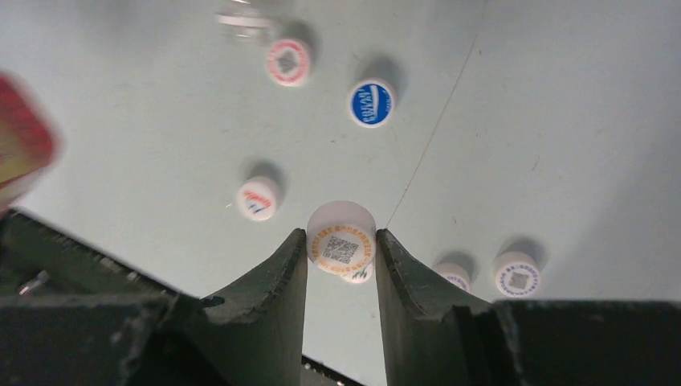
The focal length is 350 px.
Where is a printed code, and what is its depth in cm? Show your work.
Location: (339, 251)
Edges: (327, 245), (353, 255)
Size in the image = sqrt((353 - 327)^2 + (255 - 245)^2) = 28 px
Physical size ≈ 1.1 cm
Depth = focal length * physical size / size in the image = 350 * 1.1 / 28 = 13.8 cm
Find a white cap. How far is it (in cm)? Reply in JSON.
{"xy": [516, 271], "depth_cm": 23.1}
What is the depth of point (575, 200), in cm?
22.0
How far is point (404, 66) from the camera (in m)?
0.214
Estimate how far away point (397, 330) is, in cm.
8.4
